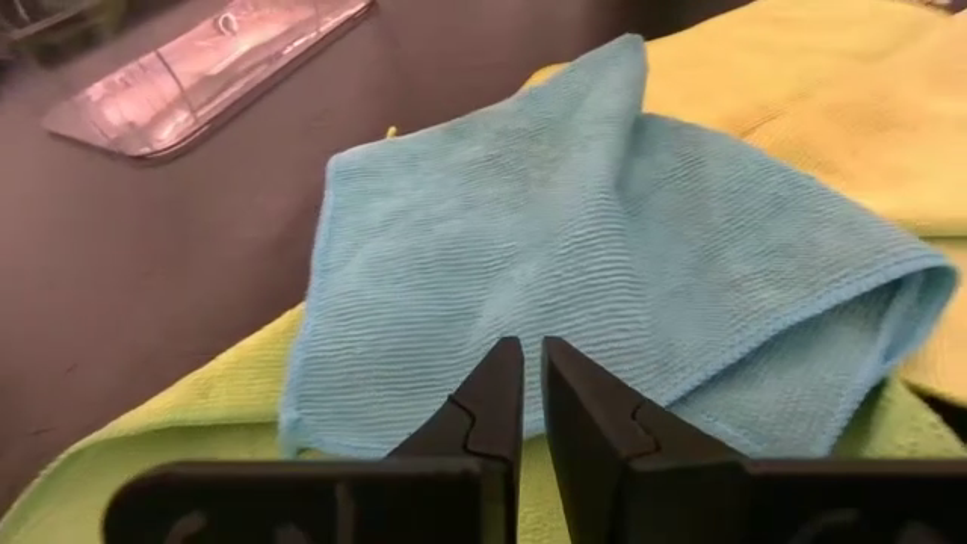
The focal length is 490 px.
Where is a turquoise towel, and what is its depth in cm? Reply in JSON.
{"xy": [568, 218], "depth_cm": 16.9}
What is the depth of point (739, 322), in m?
0.140
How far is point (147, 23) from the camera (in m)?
0.448
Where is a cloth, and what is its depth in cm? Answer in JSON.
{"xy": [206, 420], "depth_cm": 16.0}
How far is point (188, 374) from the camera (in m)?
0.187
